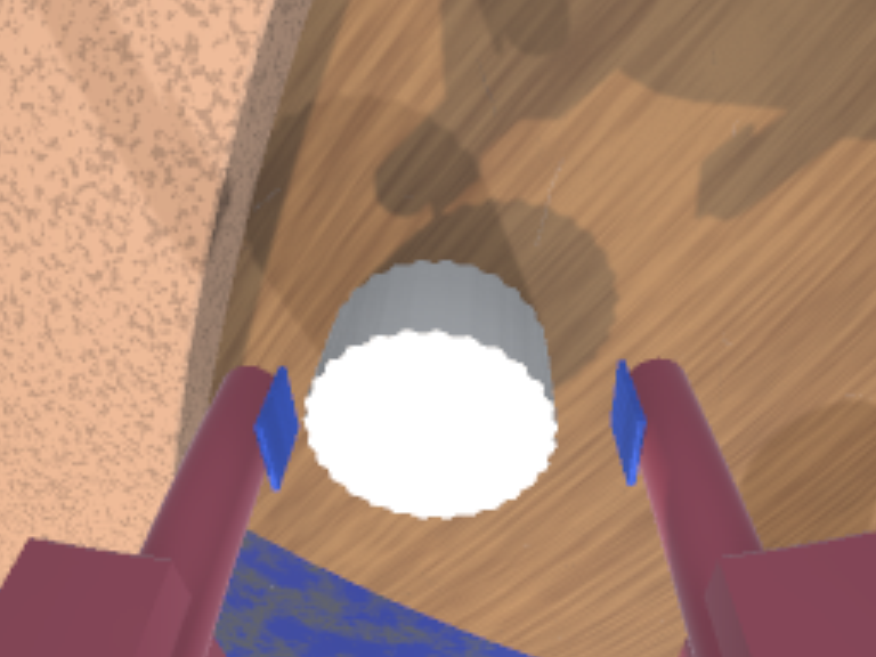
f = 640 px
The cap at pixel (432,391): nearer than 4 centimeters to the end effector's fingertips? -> yes
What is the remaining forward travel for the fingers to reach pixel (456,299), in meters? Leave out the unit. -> 0.028
